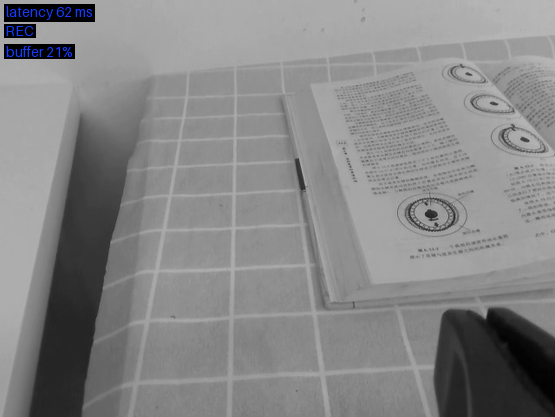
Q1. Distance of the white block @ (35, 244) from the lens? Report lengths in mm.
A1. 375 millimetres.

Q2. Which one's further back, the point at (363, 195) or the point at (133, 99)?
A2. The point at (133, 99).

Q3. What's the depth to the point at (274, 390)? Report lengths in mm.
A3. 276 millimetres.

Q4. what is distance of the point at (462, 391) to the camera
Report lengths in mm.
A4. 91 millimetres.

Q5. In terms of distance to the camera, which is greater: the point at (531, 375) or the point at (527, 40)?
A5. The point at (527, 40).

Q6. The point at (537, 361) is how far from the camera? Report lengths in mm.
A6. 89 millimetres.

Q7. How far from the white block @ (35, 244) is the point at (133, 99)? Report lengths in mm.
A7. 250 millimetres.

